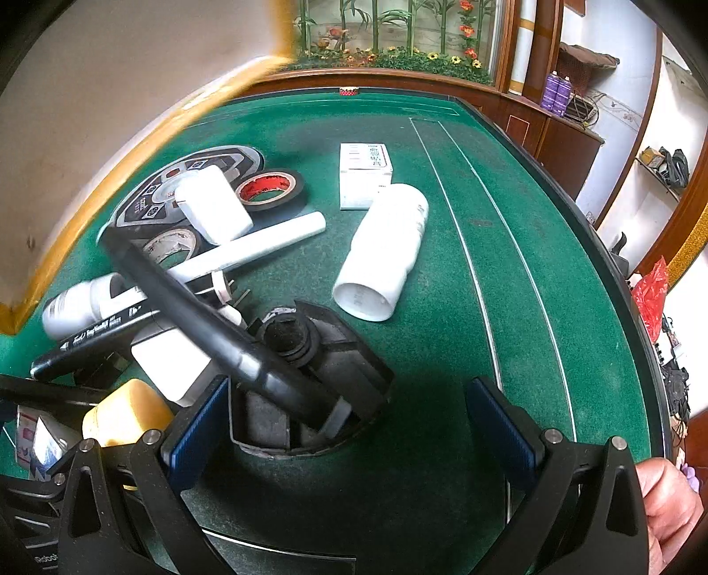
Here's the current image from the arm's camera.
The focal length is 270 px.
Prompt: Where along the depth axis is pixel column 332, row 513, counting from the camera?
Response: 8.3 cm from the camera.

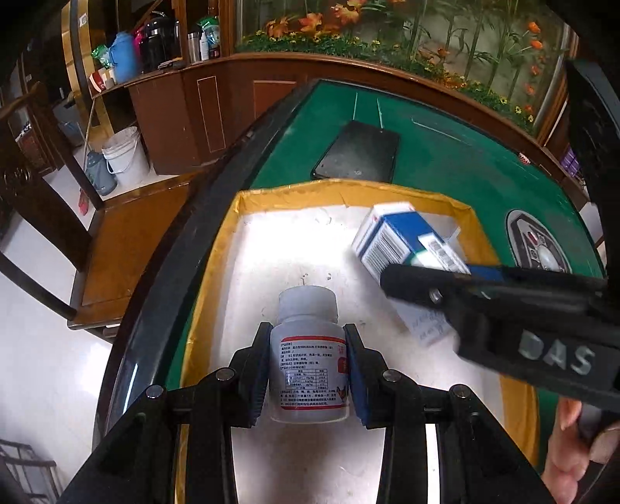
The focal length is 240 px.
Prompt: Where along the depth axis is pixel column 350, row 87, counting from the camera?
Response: 41.4 cm from the camera.

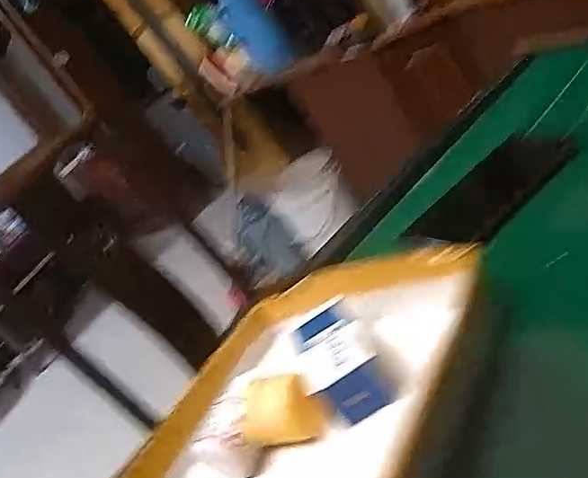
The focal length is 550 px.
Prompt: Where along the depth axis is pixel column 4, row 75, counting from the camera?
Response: 426.7 cm from the camera.

